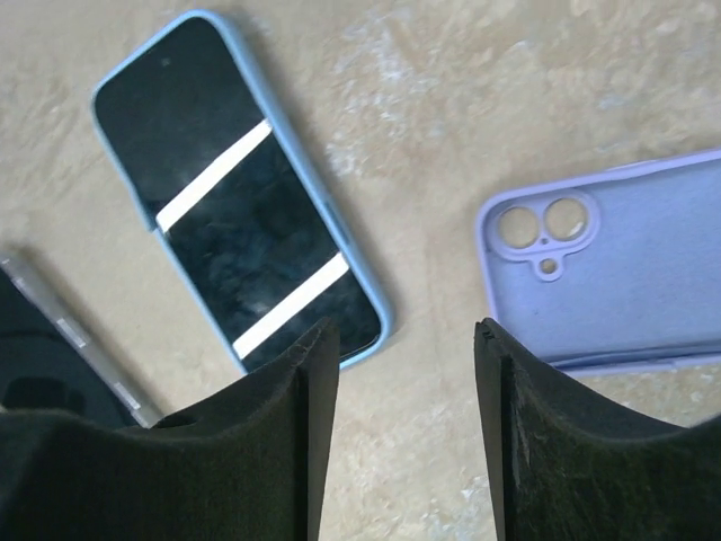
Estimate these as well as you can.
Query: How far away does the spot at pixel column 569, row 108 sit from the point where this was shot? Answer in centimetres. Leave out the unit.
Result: 17.0
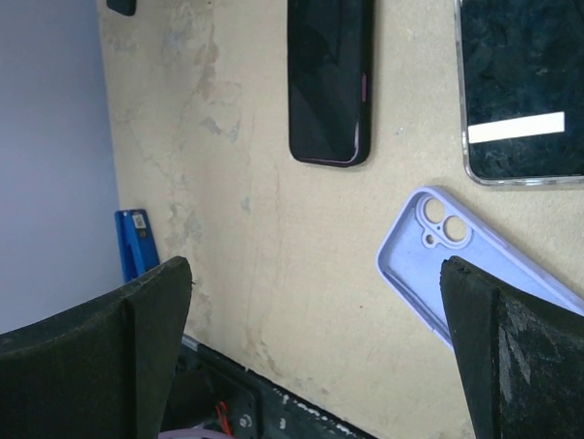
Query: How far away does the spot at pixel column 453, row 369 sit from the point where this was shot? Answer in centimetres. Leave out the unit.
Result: 26.7
